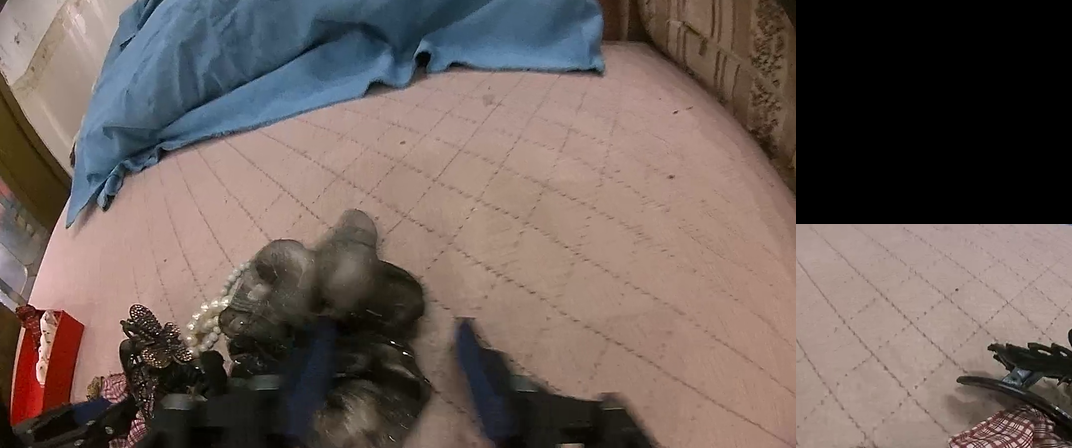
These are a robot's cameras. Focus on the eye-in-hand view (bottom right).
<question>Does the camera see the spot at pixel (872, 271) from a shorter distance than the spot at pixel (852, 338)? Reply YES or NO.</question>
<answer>NO</answer>
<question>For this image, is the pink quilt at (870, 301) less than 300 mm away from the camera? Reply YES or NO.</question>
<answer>YES</answer>
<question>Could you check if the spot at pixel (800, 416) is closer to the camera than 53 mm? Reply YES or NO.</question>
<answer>NO</answer>
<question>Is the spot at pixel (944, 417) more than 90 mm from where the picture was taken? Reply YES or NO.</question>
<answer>YES</answer>
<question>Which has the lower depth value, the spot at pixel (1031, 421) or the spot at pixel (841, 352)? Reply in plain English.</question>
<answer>The spot at pixel (1031, 421), by the look of it.</answer>
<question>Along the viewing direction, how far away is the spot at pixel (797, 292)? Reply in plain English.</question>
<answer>Roughly 193 mm from the viewpoint.</answer>
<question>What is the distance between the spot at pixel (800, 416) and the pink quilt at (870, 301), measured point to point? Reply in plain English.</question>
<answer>90 mm</answer>
